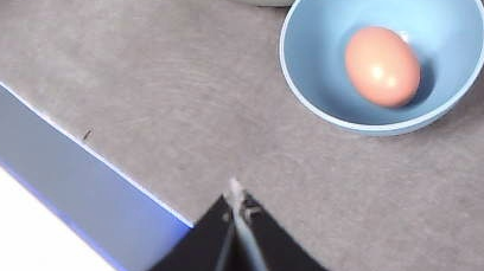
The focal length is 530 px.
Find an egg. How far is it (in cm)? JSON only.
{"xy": [380, 65], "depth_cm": 32.9}
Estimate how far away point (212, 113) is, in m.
0.399
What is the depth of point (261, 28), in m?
0.416
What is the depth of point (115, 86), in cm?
43.7
